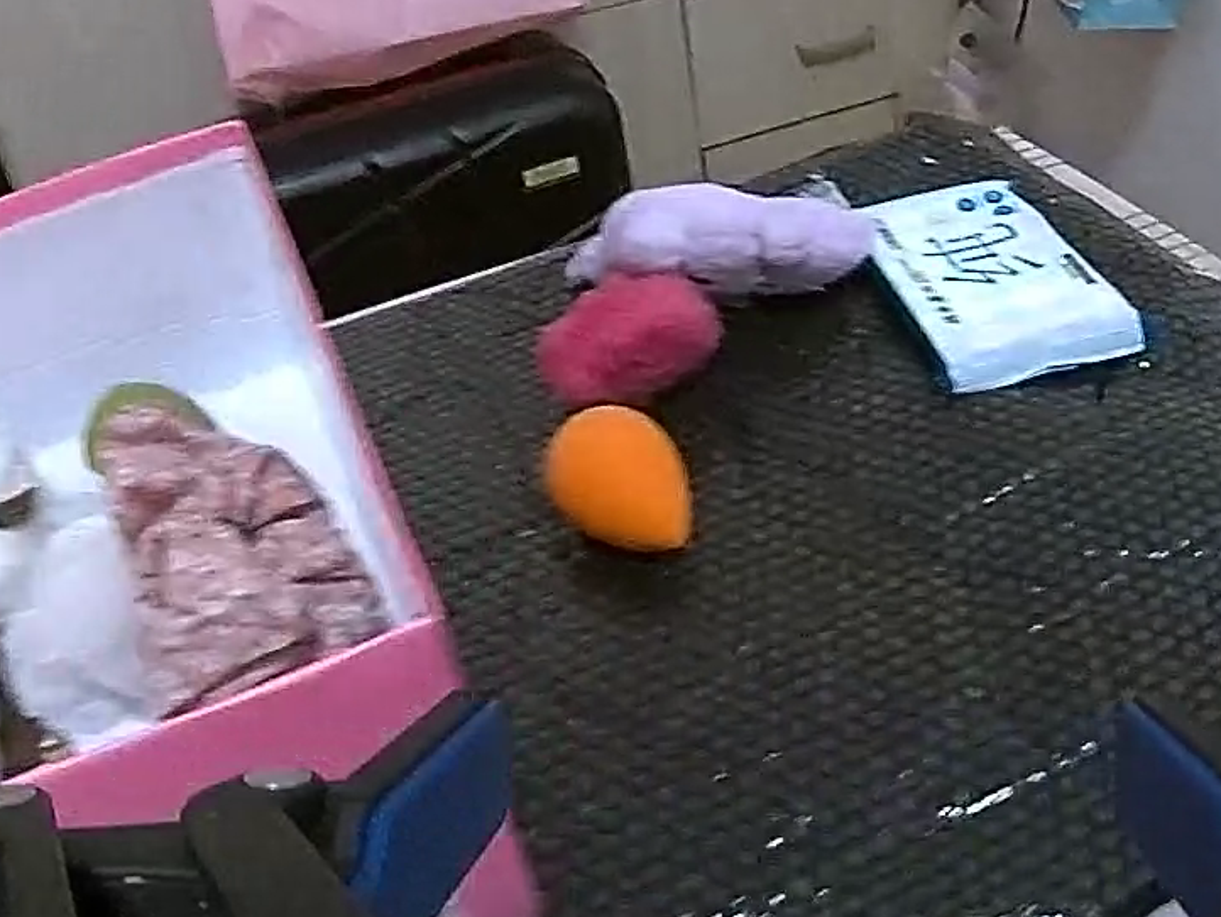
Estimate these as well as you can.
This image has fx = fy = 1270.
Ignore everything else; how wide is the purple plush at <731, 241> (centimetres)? About 3.9 centimetres.
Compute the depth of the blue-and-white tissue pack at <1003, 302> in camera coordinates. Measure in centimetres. About 45.9 centimetres.
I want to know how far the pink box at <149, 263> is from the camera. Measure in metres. About 0.418 metres.
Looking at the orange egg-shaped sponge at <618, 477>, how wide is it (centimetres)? About 4.4 centimetres.
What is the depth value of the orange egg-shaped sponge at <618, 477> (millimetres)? About 376 millimetres.
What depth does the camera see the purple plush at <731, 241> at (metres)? About 0.448 metres.
